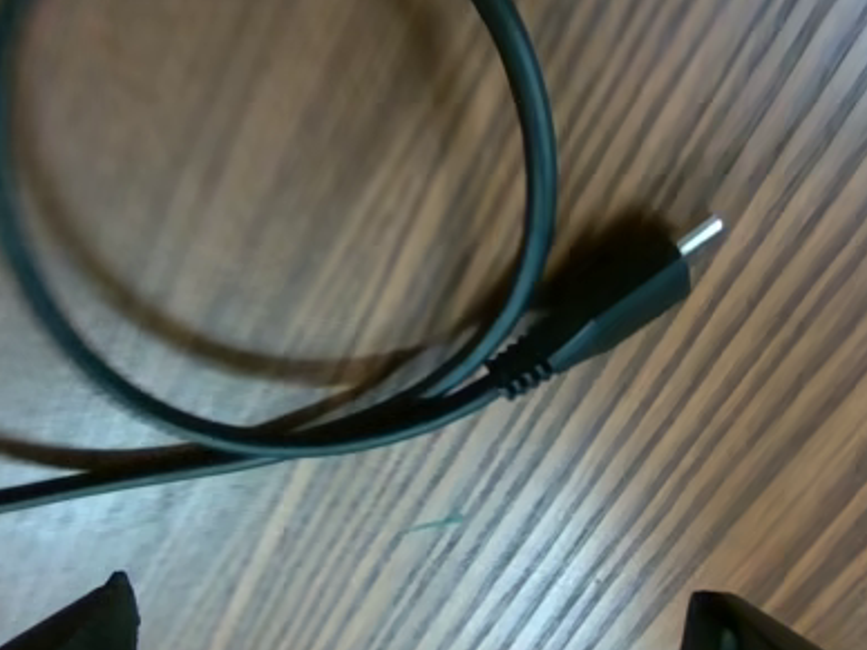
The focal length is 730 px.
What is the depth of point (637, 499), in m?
0.176
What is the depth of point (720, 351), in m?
0.159
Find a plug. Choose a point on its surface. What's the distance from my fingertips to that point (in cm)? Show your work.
Where the fingertips would meet: pixel (417, 626), depth ≈ 9.5 cm
Plug: pixel (629, 282), depth ≈ 14.3 cm
Forward = object depth - fingertip depth = 14.3 - 9.5 = 4.8 cm
Right of the fingertips ≈ 4.2 cm
Down from the fingertips ≈ -5.0 cm
Straight-line distance = √(forward² + right² + down²) = √(4.8² + 4.2² + (-5.0)²) = 8.1 cm
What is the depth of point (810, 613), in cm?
19.5
